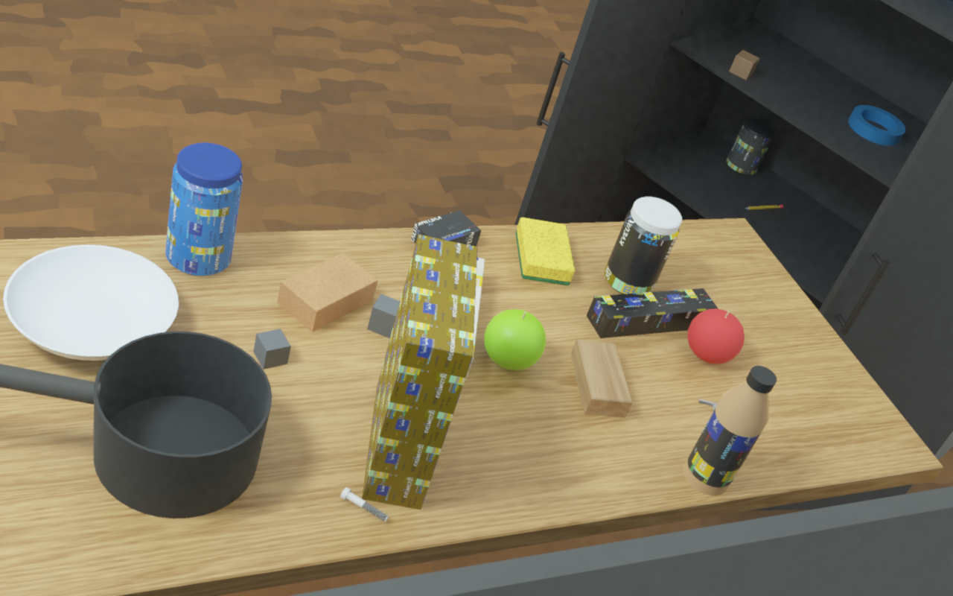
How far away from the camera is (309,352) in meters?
1.342

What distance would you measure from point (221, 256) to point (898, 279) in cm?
110.0

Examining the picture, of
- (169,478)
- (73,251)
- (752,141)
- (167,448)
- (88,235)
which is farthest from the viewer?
(752,141)

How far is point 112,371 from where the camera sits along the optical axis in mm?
1147

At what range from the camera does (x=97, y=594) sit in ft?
3.413

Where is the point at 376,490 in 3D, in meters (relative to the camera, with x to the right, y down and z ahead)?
(-0.104, 0.200, 1.187)

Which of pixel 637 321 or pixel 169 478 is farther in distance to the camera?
pixel 637 321

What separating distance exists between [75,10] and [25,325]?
6.597 feet

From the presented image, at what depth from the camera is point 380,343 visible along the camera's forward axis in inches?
54.48

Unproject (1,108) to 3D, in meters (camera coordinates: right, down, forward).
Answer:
(-1.082, -0.432, 2.609)

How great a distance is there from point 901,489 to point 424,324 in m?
1.555

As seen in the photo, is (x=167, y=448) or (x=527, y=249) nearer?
(x=167, y=448)

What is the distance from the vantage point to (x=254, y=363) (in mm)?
1175

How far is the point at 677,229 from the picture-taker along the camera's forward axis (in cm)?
151.7

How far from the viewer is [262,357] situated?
1298 mm

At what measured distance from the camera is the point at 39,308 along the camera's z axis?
127.7 centimetres

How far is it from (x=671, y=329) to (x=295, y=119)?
1.592 m
